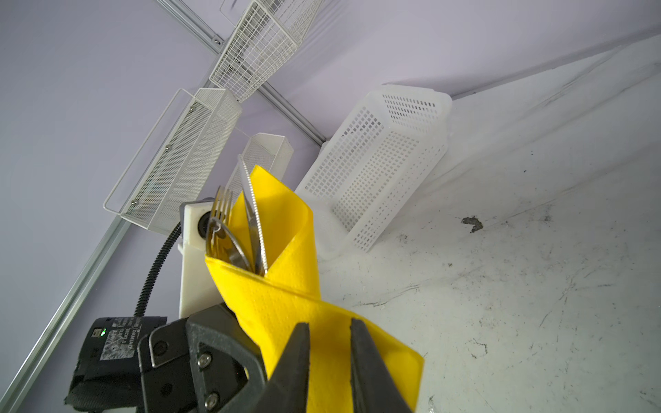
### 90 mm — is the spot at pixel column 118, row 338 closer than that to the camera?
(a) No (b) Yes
(a)

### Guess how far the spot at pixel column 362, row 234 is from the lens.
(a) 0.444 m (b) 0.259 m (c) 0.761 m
(a)

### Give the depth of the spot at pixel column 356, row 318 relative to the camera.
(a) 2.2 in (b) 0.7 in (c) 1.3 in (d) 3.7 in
(d)

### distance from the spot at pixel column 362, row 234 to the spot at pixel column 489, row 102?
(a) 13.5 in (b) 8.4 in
(a)

